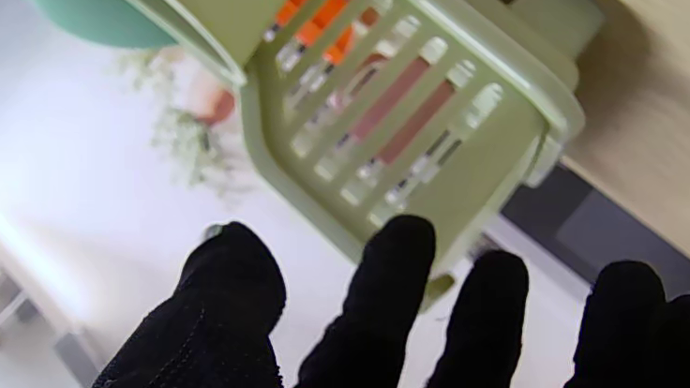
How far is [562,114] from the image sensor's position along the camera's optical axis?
266 mm

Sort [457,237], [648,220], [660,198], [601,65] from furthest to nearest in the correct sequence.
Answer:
[648,220], [660,198], [601,65], [457,237]

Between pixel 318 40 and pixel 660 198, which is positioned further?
pixel 660 198

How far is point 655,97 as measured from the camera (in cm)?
31.0

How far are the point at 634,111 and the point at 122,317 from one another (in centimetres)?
83.4

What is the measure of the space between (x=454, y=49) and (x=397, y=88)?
37mm

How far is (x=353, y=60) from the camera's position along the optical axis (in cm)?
29.4

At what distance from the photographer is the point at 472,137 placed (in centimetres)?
27.6

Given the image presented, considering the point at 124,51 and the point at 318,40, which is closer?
the point at 318,40

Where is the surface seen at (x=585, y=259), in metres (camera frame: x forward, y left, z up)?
(0.638, -0.314, -0.084)

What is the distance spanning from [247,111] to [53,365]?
826mm

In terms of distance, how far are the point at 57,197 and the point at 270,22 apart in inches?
31.83

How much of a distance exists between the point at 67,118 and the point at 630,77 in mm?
909

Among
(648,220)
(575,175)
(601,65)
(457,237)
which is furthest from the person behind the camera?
(575,175)

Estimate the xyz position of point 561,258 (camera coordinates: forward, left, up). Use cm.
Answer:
(65.7, -28.9, -8.5)

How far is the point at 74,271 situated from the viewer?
0.924 m

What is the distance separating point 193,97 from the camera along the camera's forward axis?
0.900 meters

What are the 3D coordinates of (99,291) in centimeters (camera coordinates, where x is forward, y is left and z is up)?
(90.7, 41.6, -16.9)

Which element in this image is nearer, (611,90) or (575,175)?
(611,90)

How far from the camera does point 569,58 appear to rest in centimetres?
27.7

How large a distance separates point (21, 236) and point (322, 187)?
87.5cm

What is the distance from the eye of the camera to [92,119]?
3.070 feet

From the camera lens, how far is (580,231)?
0.648 m
